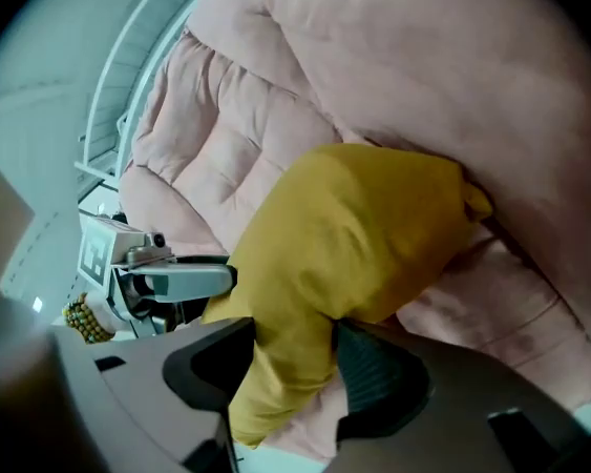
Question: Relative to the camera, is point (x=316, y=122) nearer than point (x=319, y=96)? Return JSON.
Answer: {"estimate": false}

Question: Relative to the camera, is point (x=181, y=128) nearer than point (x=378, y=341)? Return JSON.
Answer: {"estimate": false}

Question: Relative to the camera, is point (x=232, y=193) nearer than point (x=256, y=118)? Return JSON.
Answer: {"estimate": false}

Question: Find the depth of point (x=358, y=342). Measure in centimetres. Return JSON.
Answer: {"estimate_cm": 6.2}

